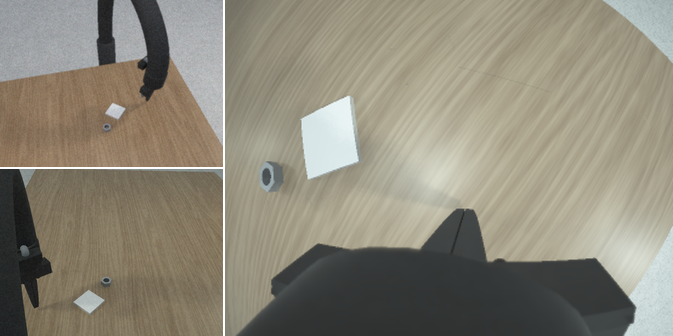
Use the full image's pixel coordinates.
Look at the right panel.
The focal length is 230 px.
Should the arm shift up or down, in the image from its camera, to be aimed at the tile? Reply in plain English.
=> Move the hand up.
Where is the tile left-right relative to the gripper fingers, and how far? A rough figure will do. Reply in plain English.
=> 0.11 metres left, approximately.
